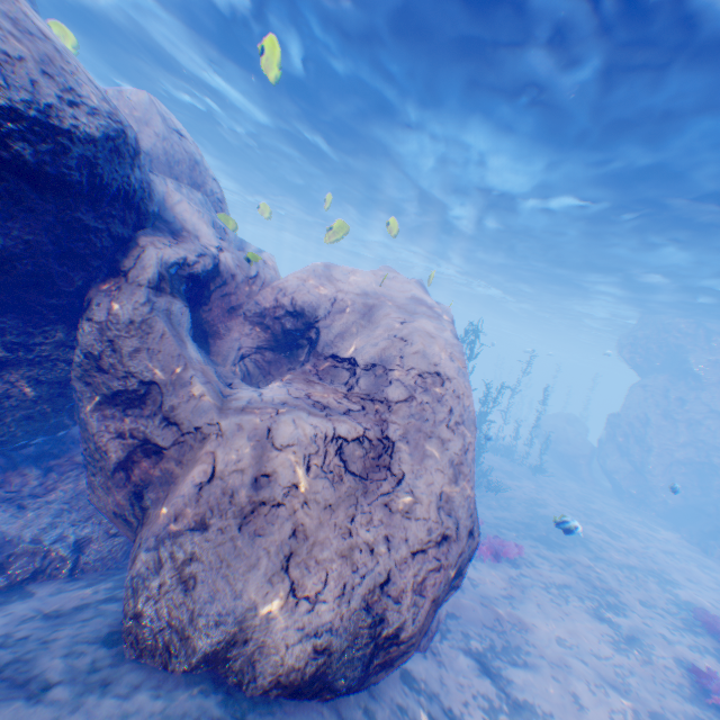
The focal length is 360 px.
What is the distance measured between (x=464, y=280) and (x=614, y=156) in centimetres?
2500

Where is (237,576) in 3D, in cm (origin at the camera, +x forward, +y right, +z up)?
(393, -133, -236)

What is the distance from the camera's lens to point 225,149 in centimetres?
2141

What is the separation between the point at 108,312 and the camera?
15.4 feet

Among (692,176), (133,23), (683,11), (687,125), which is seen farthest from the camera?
(133,23)

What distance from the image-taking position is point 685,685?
833 cm

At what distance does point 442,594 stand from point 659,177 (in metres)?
13.6

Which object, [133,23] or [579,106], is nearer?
[579,106]

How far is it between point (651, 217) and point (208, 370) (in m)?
16.5

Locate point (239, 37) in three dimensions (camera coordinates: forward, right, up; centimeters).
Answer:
(1123, -377, 1006)

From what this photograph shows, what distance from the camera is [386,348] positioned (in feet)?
19.5

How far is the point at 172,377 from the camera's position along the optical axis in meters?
4.95

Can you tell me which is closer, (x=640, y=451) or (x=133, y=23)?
(x=133, y=23)

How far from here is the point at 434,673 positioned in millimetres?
5969

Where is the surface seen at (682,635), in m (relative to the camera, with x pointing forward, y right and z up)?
(10.34, 9.26, -7.90)

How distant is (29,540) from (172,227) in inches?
205

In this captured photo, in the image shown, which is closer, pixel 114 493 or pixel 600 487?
pixel 114 493

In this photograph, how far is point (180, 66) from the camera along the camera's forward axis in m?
14.1

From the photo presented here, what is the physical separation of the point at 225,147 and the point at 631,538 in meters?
29.8

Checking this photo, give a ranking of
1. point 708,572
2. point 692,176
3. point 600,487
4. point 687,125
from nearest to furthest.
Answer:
1. point 687,125
2. point 692,176
3. point 708,572
4. point 600,487

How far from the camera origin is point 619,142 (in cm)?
1025

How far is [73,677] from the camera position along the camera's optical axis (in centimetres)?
326

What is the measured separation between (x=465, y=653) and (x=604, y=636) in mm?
4829
